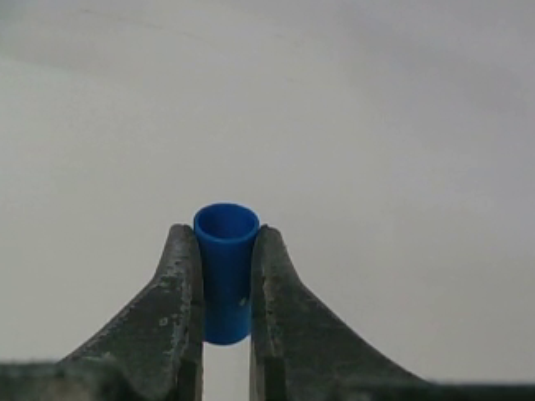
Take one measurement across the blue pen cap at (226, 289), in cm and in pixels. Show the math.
Real span ≈ 3.3 cm
Opposite edges: (226, 204), (226, 344)
Span in the image = 344 - 204 = 140 px
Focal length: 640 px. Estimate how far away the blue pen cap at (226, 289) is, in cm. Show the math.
Distance from the camera = focal length × real span / span in the image = 640 × 3.3 / 140 = 15.1 cm
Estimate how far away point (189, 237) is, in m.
0.137
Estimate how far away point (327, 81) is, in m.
0.539
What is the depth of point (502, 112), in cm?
61.8
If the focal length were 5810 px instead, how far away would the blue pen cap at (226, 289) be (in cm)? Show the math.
Distance from the camera = focal length × real span / span in the image = 5810 × 3.3 / 140 = 136.9 cm
